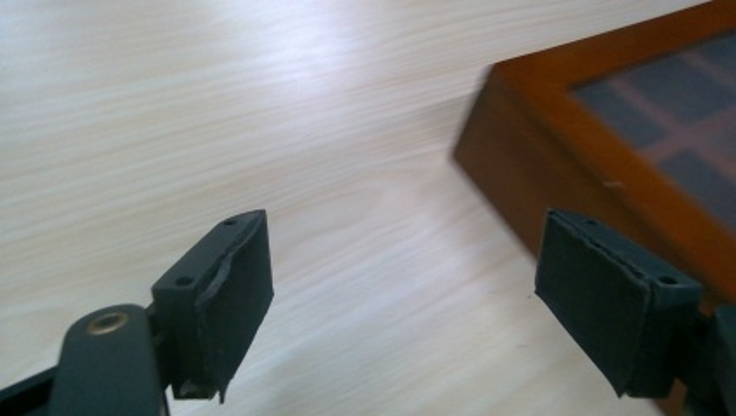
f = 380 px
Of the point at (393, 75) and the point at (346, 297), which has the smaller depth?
the point at (346, 297)
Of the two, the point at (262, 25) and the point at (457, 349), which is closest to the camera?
the point at (457, 349)
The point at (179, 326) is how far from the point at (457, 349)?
11.8 cm
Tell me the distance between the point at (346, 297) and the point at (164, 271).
7.6 cm
